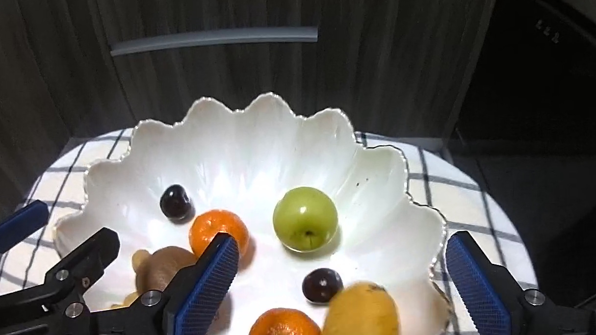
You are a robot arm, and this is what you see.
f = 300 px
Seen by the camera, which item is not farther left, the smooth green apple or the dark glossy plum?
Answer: the smooth green apple
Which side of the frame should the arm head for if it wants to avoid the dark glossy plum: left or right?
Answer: right
